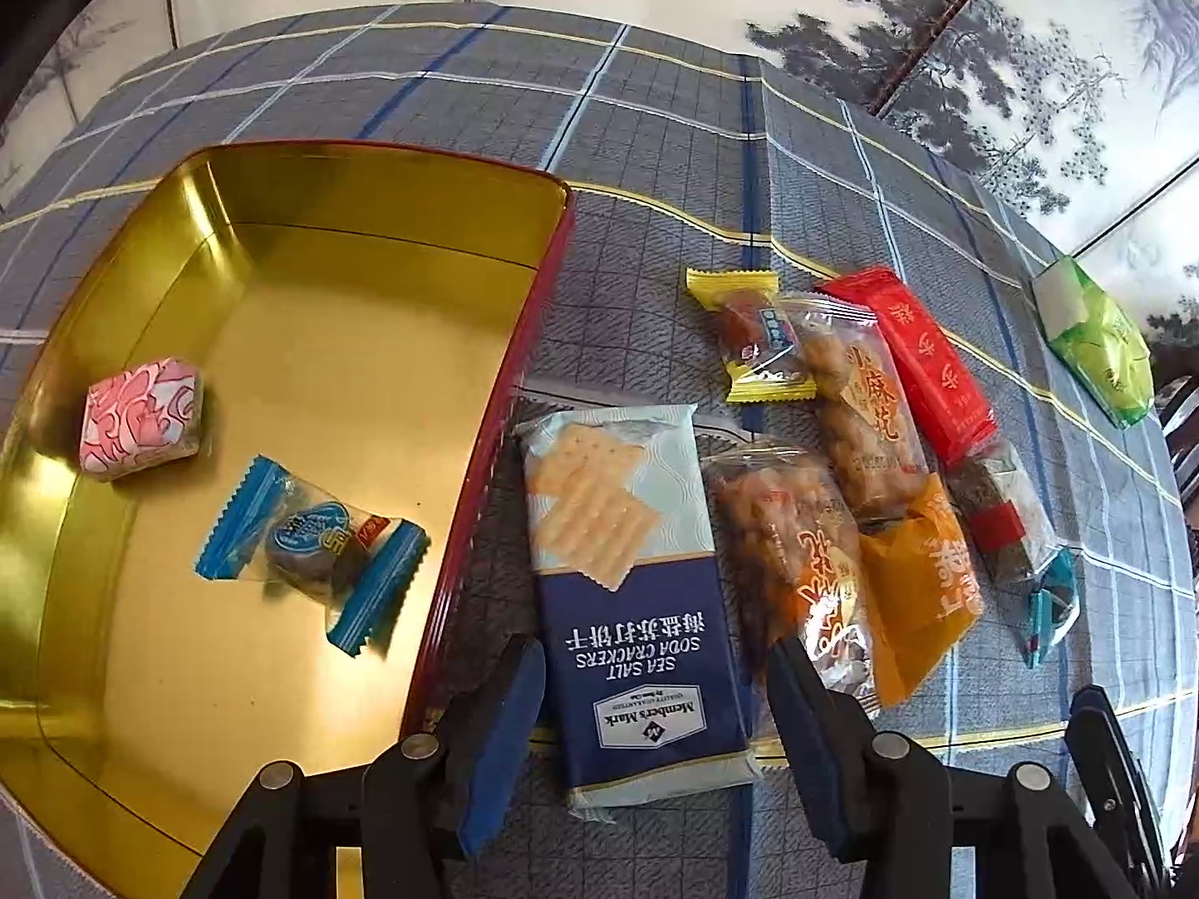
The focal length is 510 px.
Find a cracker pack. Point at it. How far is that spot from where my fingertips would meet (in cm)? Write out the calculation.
Where the fingertips would meet: pixel (656, 650), depth ≈ 13.1 cm
Cracker pack: pixel (635, 636), depth ≈ 13.8 cm
Ahead = object depth − fingertip depth = 13.8 − 13.1 = 0.7 cm
Right of the fingertips ≈ -0.6 cm
Down from the fingertips ≈ -0.2 cm
Distance = √(ahead² + right² + down²) = √(0.7² + (-0.6)² + (-0.2)²) = 0.9 cm
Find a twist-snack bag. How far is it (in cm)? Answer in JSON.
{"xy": [796, 534], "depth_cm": 15.4}
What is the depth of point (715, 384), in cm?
18.7
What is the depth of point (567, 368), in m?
0.171
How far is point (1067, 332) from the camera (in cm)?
28.2
